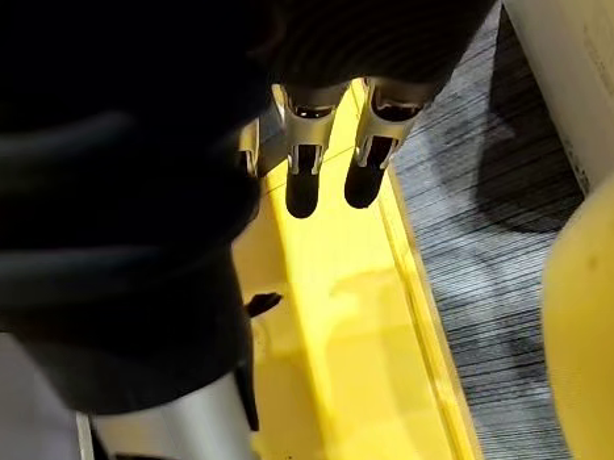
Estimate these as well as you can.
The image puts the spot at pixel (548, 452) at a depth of 0.495 m.
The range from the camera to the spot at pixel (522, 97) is 0.578 m.
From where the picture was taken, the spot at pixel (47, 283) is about 0.049 m away.
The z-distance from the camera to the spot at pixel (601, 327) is 0.106 m.
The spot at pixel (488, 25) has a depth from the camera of 0.616 m.
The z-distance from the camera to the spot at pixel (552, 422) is 0.500 m.
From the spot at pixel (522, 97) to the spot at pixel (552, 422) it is 0.424 m.
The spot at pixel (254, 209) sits 0.064 m from the camera.
